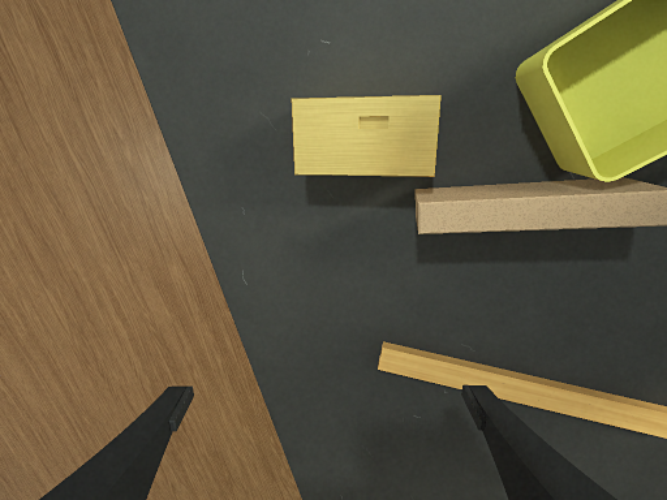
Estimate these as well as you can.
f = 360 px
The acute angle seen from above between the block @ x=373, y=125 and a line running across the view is 1°.
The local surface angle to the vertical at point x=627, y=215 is 90°.
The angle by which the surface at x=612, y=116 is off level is 0°.
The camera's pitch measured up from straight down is 22°.
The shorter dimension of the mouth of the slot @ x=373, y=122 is 0.006 metres.
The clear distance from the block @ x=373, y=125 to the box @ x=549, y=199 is 0.011 metres.
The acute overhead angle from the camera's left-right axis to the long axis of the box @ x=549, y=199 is 5°.
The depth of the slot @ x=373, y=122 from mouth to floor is 0.003 metres.
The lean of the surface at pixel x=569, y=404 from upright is 90°.
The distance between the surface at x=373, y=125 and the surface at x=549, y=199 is 0.088 metres.
